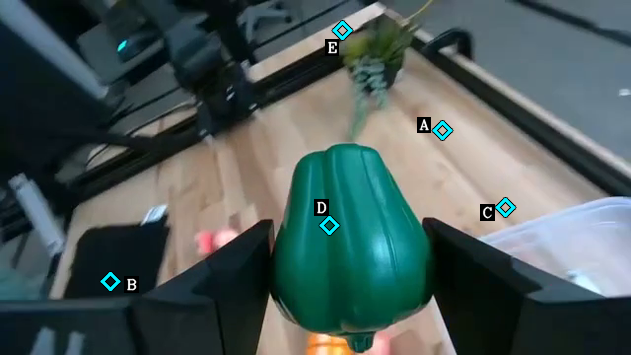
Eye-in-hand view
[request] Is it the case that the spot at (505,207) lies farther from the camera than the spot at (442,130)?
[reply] no
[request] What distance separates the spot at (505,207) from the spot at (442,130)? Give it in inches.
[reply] about 5.7 inches
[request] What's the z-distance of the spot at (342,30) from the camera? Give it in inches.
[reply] about 28.9 inches
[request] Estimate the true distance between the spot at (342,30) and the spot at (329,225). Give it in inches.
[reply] about 29.1 inches
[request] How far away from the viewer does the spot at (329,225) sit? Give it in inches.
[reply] about 3.4 inches
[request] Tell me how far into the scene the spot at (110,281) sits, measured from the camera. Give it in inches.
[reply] about 18.1 inches
